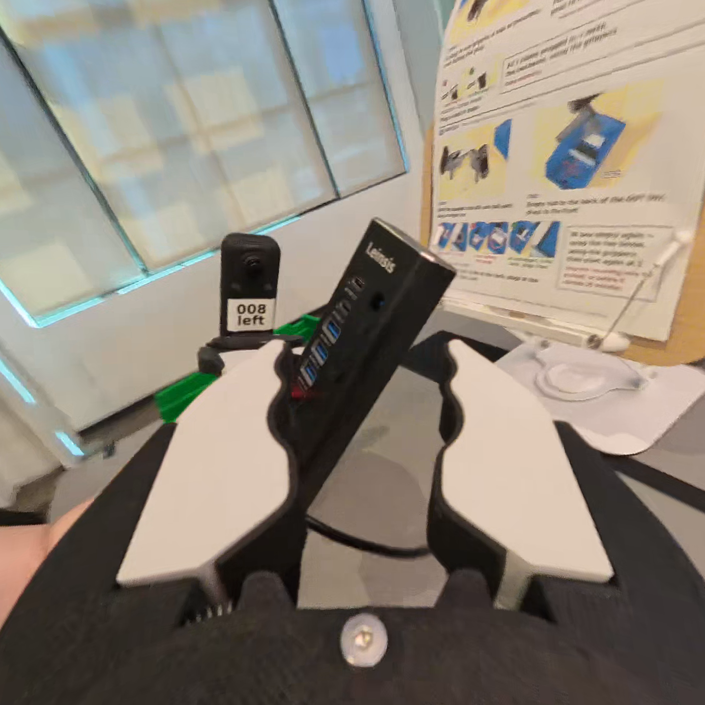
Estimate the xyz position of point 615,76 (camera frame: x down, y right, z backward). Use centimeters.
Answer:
(-20.1, 19.3, -28.6)

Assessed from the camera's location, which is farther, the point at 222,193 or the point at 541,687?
the point at 222,193

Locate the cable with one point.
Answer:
[358, 544]

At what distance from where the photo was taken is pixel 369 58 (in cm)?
310.6

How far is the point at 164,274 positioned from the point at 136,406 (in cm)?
96.5

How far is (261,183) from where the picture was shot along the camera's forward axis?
2.94 m

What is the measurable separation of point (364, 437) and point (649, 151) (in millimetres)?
412

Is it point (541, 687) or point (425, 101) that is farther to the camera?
point (425, 101)

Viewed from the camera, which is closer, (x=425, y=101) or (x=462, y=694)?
(x=462, y=694)

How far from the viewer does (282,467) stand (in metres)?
0.08

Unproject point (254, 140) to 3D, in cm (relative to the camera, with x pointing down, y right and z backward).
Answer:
(-148.2, -67.7, -285.9)

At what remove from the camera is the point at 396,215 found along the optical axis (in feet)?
11.34

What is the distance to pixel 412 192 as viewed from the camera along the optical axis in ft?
11.42

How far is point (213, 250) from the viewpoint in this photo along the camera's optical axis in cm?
290.3

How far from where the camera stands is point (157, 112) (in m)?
2.57

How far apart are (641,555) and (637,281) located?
297mm

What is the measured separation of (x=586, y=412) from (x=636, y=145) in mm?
267

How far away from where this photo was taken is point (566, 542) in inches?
2.49
